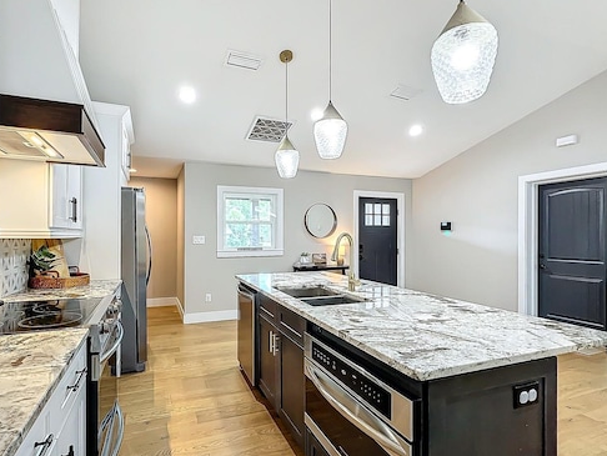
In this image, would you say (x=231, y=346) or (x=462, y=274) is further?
(x=462, y=274)

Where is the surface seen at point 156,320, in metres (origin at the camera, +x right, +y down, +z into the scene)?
(-2.24, 1.40, 5.02)

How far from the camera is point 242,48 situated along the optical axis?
3.20 m

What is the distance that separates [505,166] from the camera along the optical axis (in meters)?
5.23

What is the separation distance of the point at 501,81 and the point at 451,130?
993 millimetres

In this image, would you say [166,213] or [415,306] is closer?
[415,306]

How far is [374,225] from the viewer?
6.58 m

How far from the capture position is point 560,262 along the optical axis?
15.3ft

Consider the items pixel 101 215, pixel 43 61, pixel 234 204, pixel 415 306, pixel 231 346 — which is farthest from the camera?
pixel 234 204

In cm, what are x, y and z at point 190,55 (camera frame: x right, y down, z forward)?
(-107, -160, 320)

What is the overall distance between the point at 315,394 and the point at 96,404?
40.5 inches

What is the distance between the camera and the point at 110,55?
3049 millimetres

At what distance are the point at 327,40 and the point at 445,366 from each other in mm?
3049

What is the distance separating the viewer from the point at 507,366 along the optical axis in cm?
127

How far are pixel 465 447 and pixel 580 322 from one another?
4.19 m

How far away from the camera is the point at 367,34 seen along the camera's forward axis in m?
3.29

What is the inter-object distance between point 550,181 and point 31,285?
5719 mm

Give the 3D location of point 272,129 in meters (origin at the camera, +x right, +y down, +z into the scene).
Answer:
(-0.42, -1.27, 4.52)

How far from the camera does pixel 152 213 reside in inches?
237

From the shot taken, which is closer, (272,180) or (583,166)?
(583,166)

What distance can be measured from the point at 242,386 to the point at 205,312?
2283mm

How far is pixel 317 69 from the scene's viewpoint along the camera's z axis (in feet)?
11.8

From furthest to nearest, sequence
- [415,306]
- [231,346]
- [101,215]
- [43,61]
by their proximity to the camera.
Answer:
[231,346]
[101,215]
[415,306]
[43,61]
